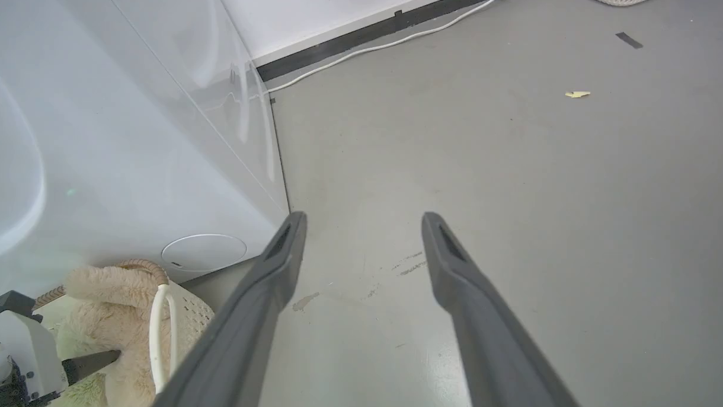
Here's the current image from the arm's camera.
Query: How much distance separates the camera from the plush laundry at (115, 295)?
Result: approximately 12.8 inches
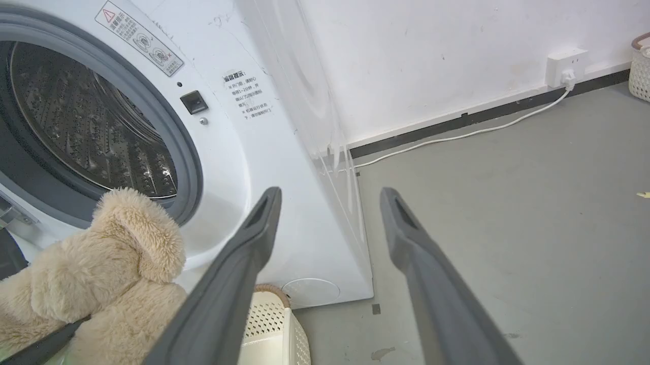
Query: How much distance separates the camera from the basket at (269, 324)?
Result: approximately 15.9 inches
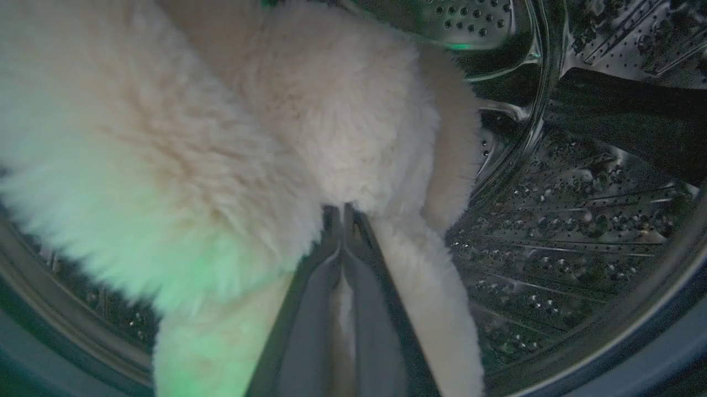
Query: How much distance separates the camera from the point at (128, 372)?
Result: approximately 5.7 inches
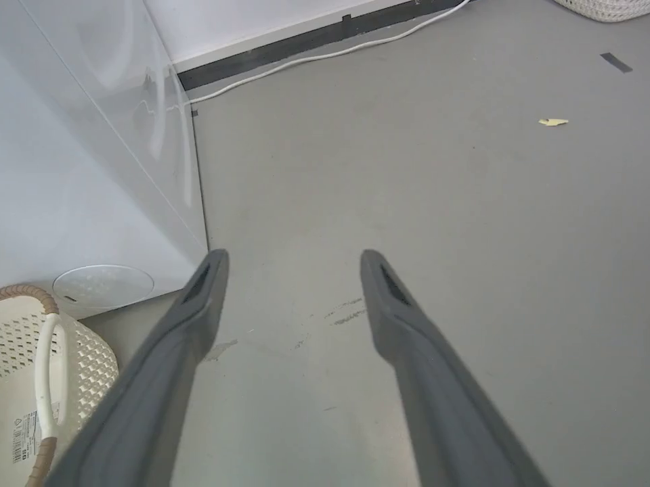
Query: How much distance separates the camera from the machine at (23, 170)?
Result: approximately 8.8 inches
